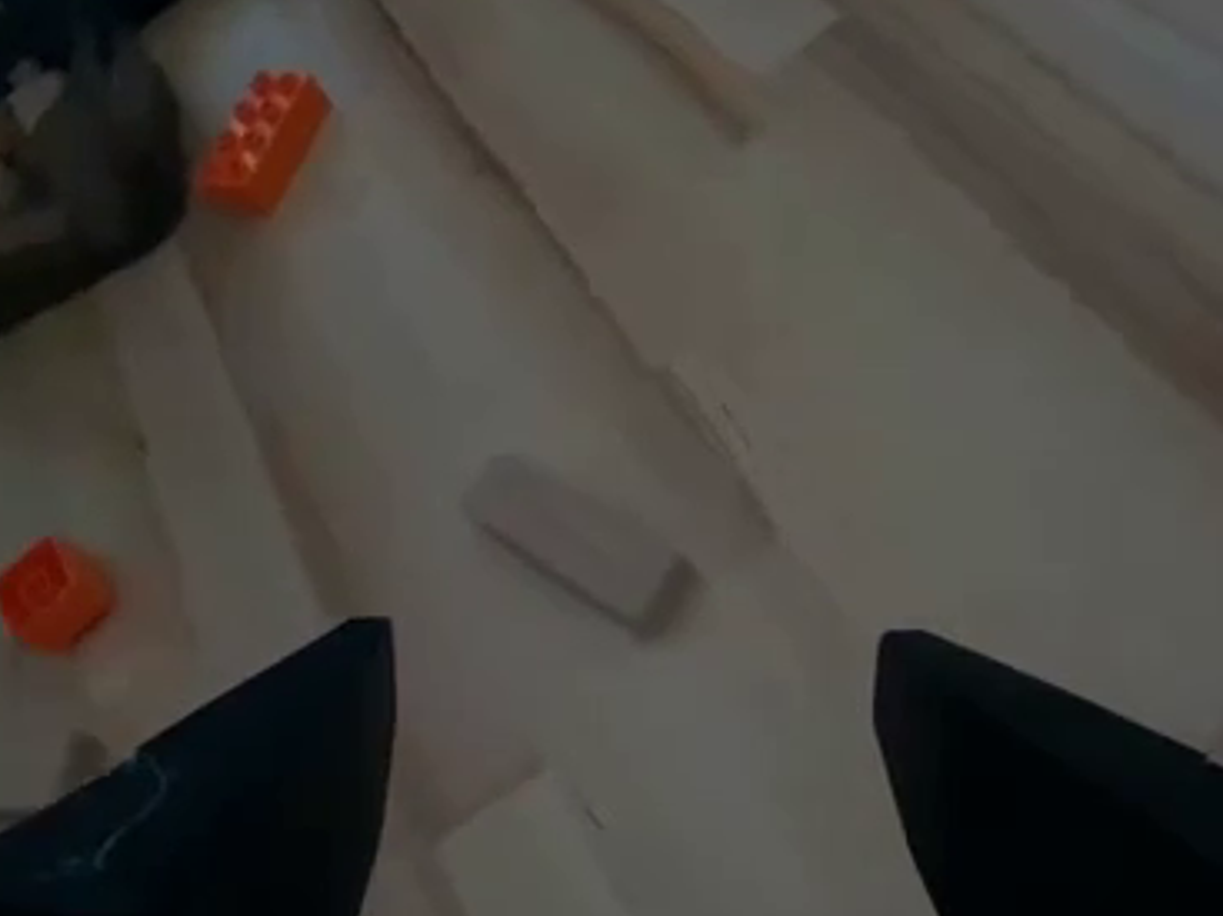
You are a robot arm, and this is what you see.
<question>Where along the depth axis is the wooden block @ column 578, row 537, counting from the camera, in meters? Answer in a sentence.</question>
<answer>In camera coordinates, the wooden block @ column 578, row 537 has a depth of 0.329 m.</answer>
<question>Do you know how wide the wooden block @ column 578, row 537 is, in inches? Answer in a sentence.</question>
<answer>To fit around the wooden block @ column 578, row 537, the fingers should spread 1.0 in.</answer>
